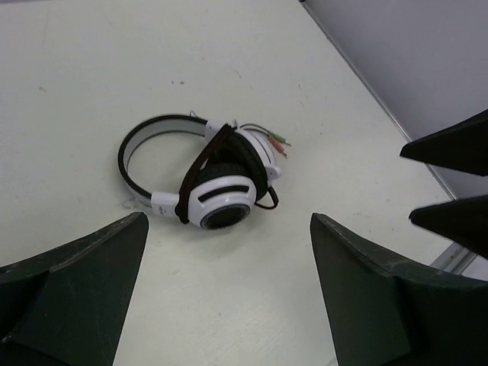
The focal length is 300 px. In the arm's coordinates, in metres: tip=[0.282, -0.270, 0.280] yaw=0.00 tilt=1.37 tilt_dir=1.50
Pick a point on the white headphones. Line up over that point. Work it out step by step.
White headphones: at (219, 192)
Where the gripper would land: (163, 289)
Offset right in the image: about 0.040 m
Offset up in the image: about 0.098 m
Image right, in the arm's axes = (cos(yaw), sin(yaw)) = (cos(0.00), sin(0.00)) = (1.000, 0.000)
Image up, in the arm's axes = (-sin(yaw), cos(yaw)) = (0.000, 1.000)
Move = offset right * image right + offset up * image up = 0.040 * (1.000, 0.000) + 0.098 * (0.000, 1.000) = (0.040, 0.098) m
New position = tip + move = (0.282, -0.270) + (0.040, 0.098) = (0.322, -0.172) m
Distance to move = sqrt(0.040^2 + 0.098^2) = 0.106 m
Lined up already (within 0.02 m)? 0.106 >= 0.02, so no
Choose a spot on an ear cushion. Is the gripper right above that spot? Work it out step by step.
Ear cushion: at (238, 150)
Where the gripper would land: (163, 289)
Offset right in the image: about 0.061 m
Offset up in the image: about 0.157 m
Image right, in the arm's axes = (cos(yaw), sin(yaw)) = (cos(0.00), sin(0.00)) = (1.000, 0.000)
Image up, in the arm's axes = (-sin(yaw), cos(yaw)) = (0.000, 1.000)
Move = offset right * image right + offset up * image up = 0.061 * (1.000, 0.000) + 0.157 * (0.000, 1.000) = (0.061, 0.157) m
New position = tip + move = (0.282, -0.270) + (0.061, 0.157) = (0.343, -0.113) m
Distance to move = sqrt(0.061^2 + 0.157^2) = 0.168 m
Lined up (within 0.02 m)? 0.168 >= 0.02, so no
